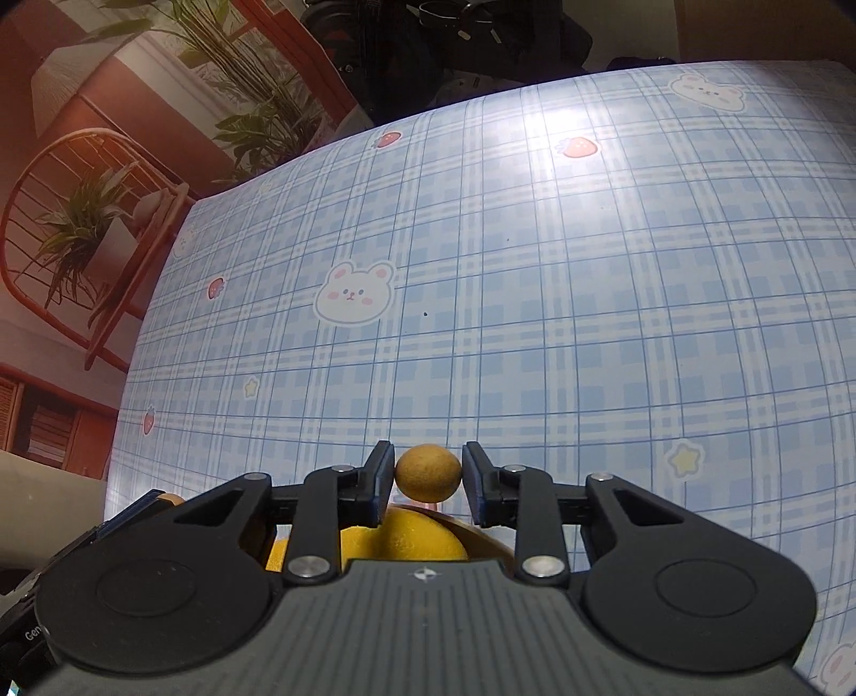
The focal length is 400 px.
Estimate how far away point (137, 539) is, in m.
0.051
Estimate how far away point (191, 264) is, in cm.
42.7
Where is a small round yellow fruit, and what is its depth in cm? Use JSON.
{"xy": [428, 474], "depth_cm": 12.3}
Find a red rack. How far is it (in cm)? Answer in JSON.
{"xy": [140, 262], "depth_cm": 70.6}
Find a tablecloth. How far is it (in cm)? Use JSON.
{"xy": [589, 295], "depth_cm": 20.3}
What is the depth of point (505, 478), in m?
0.098
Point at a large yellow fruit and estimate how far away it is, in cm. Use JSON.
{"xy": [407, 541], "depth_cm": 14.7}
